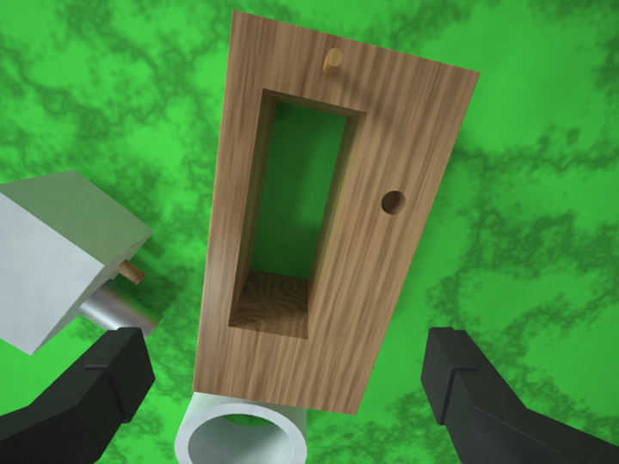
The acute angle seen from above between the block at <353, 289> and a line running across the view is 78°.
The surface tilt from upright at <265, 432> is 0°.
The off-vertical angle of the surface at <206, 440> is 0°.
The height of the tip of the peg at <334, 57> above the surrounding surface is 1.8cm.
